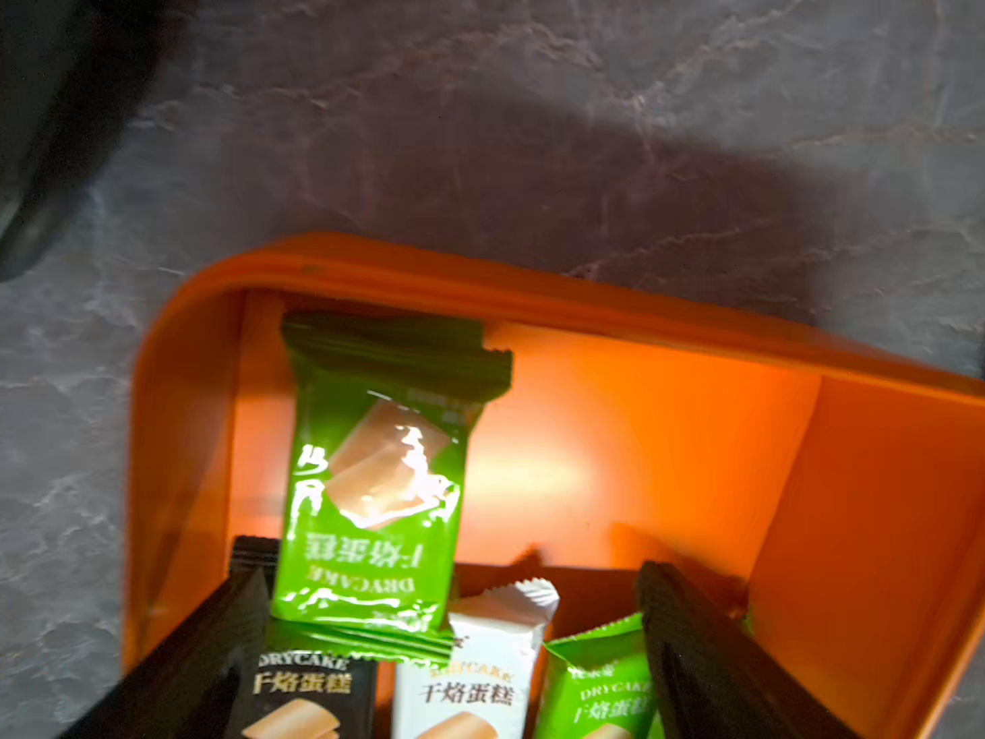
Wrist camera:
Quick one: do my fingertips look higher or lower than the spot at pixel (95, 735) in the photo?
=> higher
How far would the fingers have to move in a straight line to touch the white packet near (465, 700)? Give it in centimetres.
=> 8.3 centimetres
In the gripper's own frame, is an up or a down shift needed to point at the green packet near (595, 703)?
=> down
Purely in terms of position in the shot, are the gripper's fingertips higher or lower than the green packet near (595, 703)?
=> higher
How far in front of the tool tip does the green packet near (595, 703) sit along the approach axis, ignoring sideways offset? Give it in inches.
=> 0.8 inches
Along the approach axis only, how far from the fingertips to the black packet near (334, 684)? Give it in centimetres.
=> 1.7 centimetres
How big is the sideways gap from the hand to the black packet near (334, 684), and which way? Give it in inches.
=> left: 1.4 inches
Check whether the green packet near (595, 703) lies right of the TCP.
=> yes
